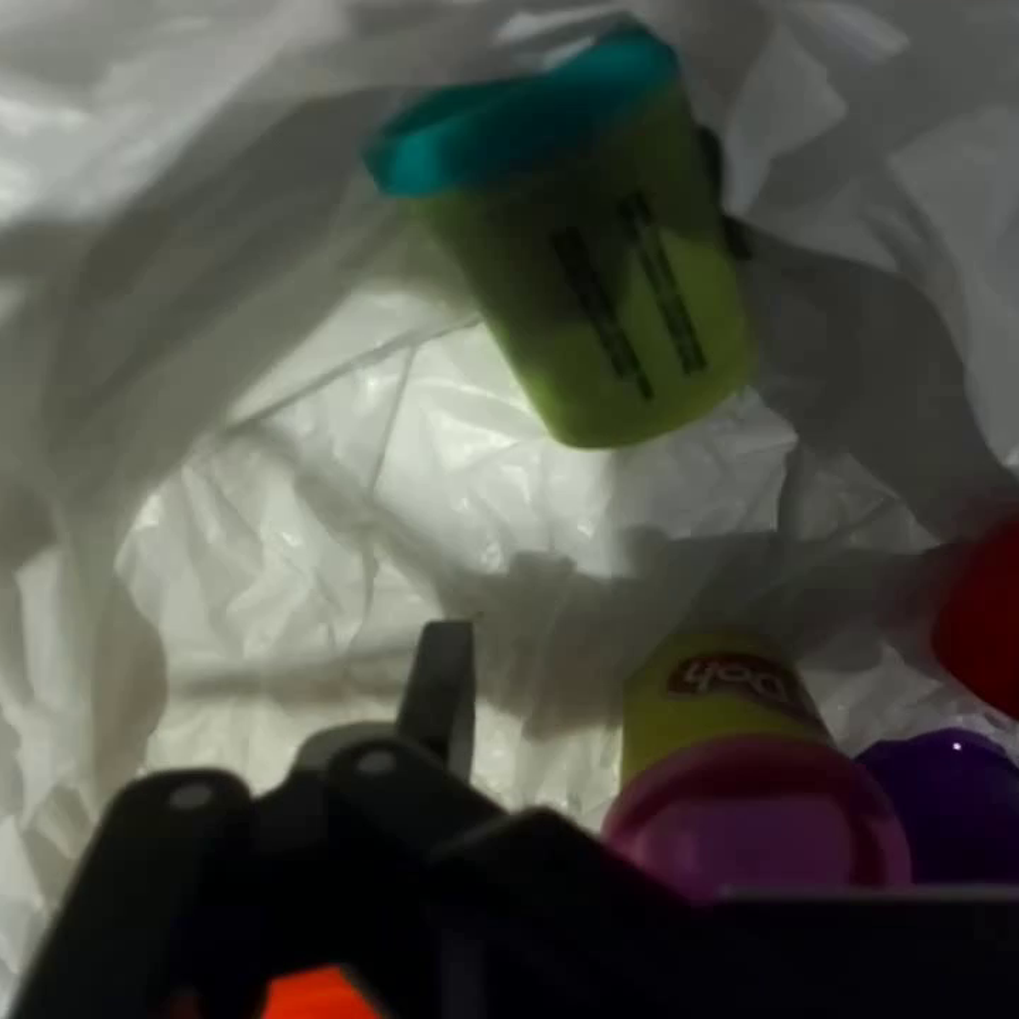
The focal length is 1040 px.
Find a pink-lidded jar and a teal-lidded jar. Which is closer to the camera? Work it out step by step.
Pink-lidded jar: pixel (753, 822), depth ~ 16.9 cm
Teal-lidded jar: pixel (613, 282), depth ~ 14.4 cm
Comparison: 14.4 < 16.9
Closer to the camera: teal-lidded jar
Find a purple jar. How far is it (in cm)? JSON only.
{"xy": [967, 807], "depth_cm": 20.2}
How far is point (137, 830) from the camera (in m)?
0.101
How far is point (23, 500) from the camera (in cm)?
17.5
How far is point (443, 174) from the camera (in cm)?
13.6
